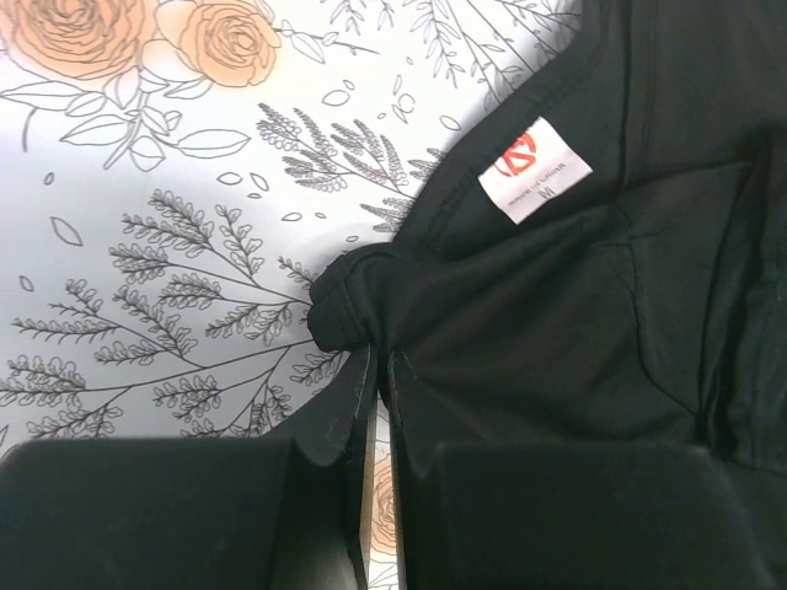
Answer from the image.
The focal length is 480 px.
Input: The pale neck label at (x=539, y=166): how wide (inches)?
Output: 1.3 in
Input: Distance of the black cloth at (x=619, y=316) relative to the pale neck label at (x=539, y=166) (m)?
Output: Looks like 0.068 m.
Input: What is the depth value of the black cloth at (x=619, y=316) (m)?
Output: Approximately 0.187 m.
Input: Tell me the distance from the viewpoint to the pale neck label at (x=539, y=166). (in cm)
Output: The depth is 16.6 cm.
